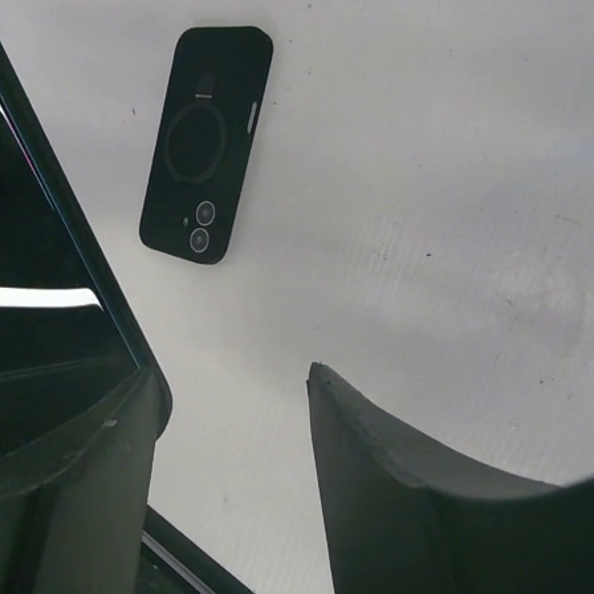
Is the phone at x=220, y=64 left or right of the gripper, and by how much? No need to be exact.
Left by 1 cm
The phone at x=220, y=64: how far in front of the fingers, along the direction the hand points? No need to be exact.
Around 25 cm
